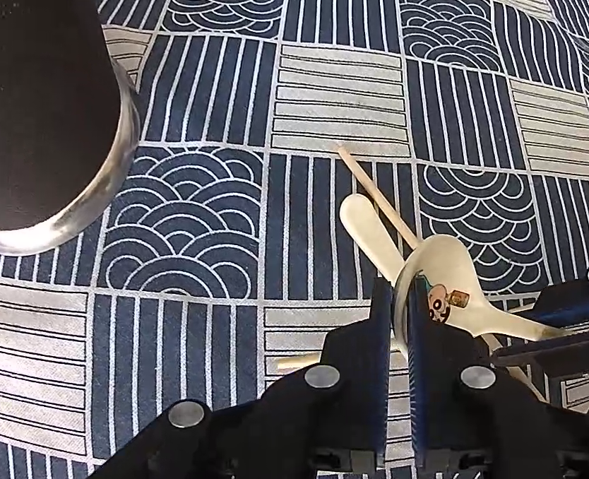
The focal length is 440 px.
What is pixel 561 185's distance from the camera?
0.738 feet

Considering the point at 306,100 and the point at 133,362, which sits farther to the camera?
the point at 306,100

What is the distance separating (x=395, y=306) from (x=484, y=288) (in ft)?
0.309

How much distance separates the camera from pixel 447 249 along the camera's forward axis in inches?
5.47

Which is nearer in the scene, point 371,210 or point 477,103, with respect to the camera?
point 371,210

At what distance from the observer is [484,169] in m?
0.222

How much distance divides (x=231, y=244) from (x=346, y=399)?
12.0 cm

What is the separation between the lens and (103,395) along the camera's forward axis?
0.165 metres

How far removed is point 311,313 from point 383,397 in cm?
10.8

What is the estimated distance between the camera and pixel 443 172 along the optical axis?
218mm

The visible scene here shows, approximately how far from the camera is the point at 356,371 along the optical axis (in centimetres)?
8.7

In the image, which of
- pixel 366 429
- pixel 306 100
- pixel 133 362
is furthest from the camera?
pixel 306 100

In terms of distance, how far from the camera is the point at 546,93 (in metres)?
0.250

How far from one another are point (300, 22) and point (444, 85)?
0.315 feet

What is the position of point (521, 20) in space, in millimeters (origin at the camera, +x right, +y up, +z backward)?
(165, 164, -263)

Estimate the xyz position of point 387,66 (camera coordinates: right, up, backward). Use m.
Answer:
(0.052, 0.101, -0.235)

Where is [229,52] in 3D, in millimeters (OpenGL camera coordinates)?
(-40, 101, -224)

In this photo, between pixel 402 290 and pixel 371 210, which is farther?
pixel 371 210

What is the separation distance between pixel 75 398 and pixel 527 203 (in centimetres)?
25.0

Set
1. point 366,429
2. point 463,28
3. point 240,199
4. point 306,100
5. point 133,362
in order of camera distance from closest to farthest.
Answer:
point 366,429, point 133,362, point 240,199, point 306,100, point 463,28

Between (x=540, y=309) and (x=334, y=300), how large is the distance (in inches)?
3.43

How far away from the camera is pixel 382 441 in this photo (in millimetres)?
72

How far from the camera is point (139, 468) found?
63mm
